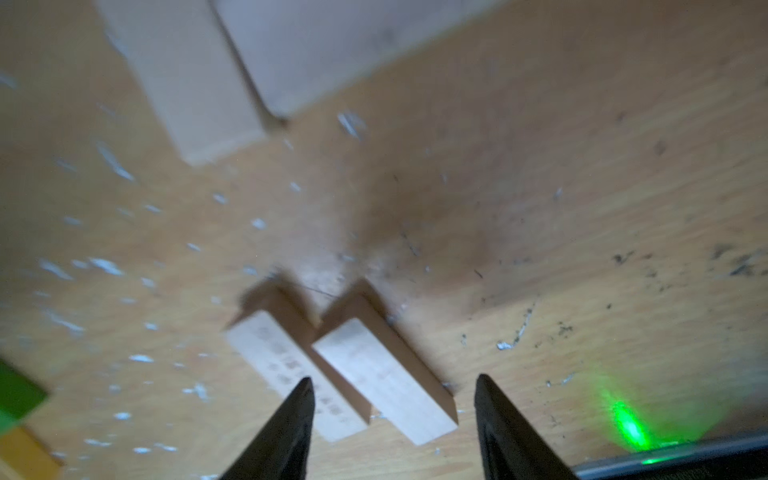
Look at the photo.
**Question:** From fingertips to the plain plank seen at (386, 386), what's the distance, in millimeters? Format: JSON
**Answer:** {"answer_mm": 16}

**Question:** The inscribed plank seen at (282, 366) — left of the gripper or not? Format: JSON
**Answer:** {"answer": true}

